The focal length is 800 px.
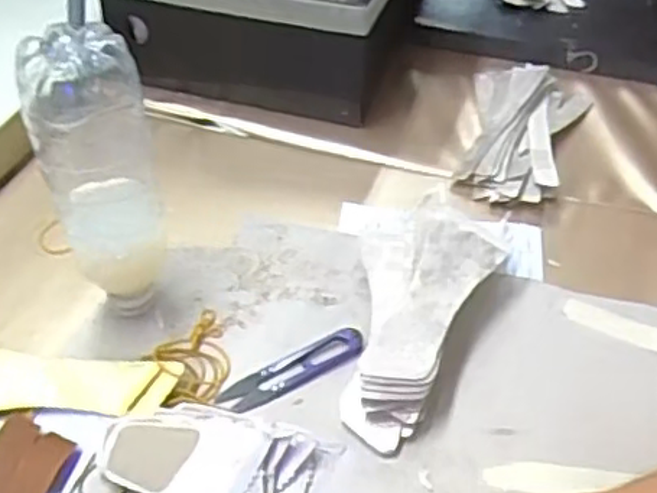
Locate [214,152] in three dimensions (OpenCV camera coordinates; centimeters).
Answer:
(-9.7, -8.0, 68.4)

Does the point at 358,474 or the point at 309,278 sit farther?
the point at 309,278

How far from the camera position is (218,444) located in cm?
44.4

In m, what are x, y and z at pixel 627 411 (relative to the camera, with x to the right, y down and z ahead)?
(0.182, 0.100, 0.491)

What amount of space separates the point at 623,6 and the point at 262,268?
0.50 metres

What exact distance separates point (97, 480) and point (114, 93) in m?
0.21

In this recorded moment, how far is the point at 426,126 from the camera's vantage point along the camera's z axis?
716mm

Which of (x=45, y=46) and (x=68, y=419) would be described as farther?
(x=68, y=419)

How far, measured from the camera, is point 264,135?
705 mm

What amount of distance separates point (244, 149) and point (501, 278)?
25.3 cm

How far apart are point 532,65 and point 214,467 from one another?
0.50m

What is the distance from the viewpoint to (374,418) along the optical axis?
18.65 inches

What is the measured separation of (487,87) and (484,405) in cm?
35.7

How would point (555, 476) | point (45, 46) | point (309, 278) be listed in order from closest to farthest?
point (45, 46), point (555, 476), point (309, 278)

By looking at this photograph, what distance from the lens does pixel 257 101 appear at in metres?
0.72

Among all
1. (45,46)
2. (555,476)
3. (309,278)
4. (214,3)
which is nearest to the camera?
(45,46)

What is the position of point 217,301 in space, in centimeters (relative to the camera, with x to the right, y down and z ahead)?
(-7.6, 3.8, 55.3)

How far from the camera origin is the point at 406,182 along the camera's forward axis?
65.4 cm

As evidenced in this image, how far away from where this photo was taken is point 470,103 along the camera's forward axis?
0.73m

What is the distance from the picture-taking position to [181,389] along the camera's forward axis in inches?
19.53

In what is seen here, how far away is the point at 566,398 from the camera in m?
0.50

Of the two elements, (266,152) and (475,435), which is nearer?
(475,435)

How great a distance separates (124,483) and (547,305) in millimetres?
298
